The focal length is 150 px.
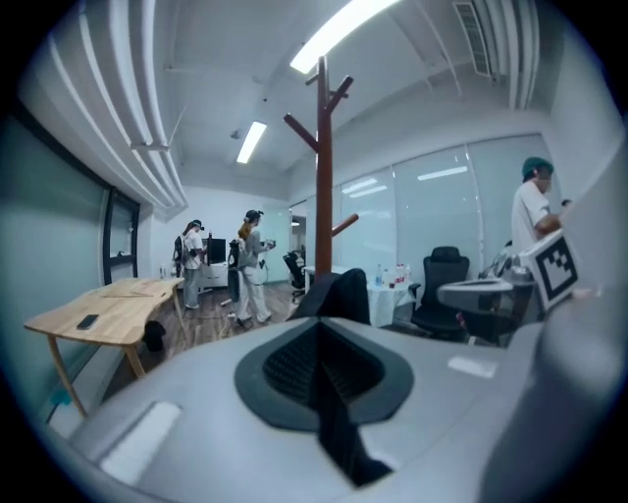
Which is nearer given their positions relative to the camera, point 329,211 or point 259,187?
point 329,211

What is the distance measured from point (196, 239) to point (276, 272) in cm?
254.1

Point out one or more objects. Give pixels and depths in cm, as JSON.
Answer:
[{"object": "rack", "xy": [322, 177], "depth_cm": 27.4}]

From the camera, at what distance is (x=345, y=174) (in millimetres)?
2862

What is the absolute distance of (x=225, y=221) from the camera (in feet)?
11.519

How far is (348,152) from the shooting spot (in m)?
2.785

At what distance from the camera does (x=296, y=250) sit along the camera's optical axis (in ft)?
14.855

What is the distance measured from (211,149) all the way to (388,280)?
14.841ft

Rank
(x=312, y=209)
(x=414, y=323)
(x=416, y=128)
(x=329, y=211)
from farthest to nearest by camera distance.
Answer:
(x=312, y=209), (x=416, y=128), (x=414, y=323), (x=329, y=211)

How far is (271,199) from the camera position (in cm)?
430.3

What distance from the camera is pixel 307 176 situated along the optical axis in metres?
3.904

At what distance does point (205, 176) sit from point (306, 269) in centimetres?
359.3

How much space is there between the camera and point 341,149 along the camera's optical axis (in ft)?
9.628

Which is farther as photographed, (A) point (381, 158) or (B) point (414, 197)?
(A) point (381, 158)

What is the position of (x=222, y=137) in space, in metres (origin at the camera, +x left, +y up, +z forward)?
(2.022, 2.419, 2.460)

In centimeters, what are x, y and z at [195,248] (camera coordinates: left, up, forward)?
(203.5, 0.0, 212.7)

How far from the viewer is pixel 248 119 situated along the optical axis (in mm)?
2141

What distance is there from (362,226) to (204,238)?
3673 millimetres
